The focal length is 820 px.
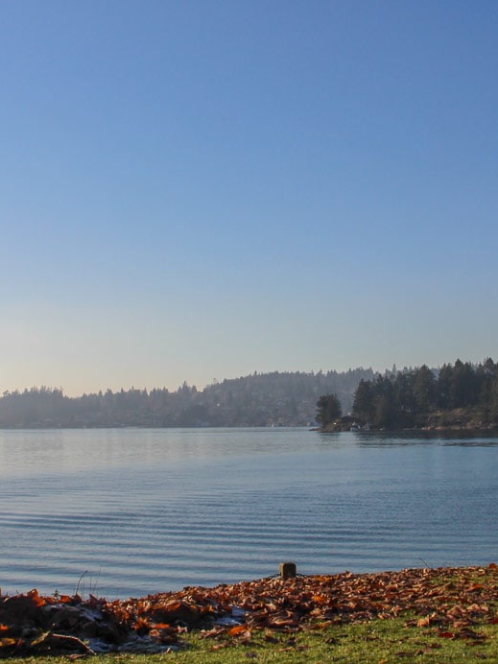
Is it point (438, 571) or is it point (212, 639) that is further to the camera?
point (438, 571)

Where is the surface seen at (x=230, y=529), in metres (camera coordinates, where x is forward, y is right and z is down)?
(39.28, -0.87, 9.67)

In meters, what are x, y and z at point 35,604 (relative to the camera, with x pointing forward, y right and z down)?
(11.26, -2.95, 3.82)

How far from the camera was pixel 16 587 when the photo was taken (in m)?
25.7

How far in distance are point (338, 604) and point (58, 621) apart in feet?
15.7

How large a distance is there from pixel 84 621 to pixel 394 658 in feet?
13.9

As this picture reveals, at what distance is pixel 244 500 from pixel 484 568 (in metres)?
34.6

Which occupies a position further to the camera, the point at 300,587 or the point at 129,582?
the point at 129,582

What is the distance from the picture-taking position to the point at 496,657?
9.06 meters

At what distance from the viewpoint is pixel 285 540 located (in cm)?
3532

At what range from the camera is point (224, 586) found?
18.7 meters

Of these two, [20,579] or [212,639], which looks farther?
[20,579]

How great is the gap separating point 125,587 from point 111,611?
14.6m

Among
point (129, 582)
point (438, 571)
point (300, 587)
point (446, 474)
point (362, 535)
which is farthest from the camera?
point (446, 474)

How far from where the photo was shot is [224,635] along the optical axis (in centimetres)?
1106

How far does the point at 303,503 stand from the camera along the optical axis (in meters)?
50.4

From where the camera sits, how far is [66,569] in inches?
1149

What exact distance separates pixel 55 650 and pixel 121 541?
26.3 meters

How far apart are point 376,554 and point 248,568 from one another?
5.55 m

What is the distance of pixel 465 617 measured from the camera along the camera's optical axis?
38.6ft

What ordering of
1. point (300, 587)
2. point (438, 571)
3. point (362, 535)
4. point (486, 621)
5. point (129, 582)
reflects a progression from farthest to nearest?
1. point (362, 535)
2. point (129, 582)
3. point (438, 571)
4. point (300, 587)
5. point (486, 621)

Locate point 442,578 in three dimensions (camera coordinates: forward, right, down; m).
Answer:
(17.53, 4.21, 5.41)

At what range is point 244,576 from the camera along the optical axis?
87.8ft
